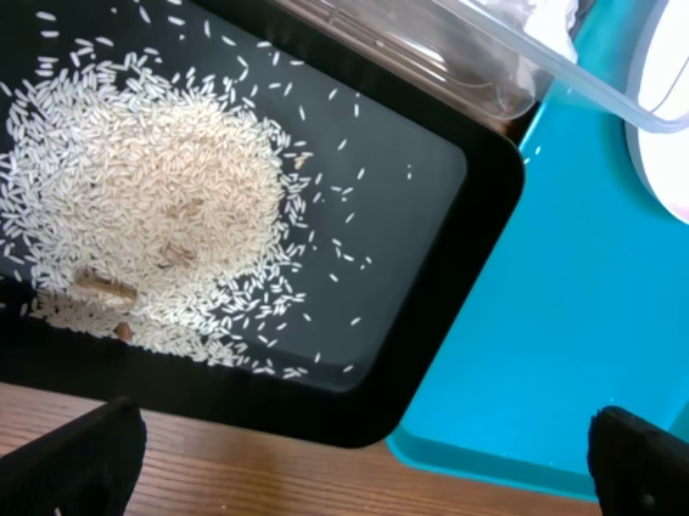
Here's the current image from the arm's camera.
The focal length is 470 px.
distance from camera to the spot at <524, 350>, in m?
0.323 metres
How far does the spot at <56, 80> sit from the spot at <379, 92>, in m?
0.143 metres
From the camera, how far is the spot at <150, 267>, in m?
0.239 metres
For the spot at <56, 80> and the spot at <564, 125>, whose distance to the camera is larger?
The spot at <564, 125>
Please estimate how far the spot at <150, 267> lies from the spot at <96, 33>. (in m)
0.107 metres
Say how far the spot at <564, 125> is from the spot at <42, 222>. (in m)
0.283 metres
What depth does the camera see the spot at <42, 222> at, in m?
0.221 metres
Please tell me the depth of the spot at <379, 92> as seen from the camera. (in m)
0.232 metres
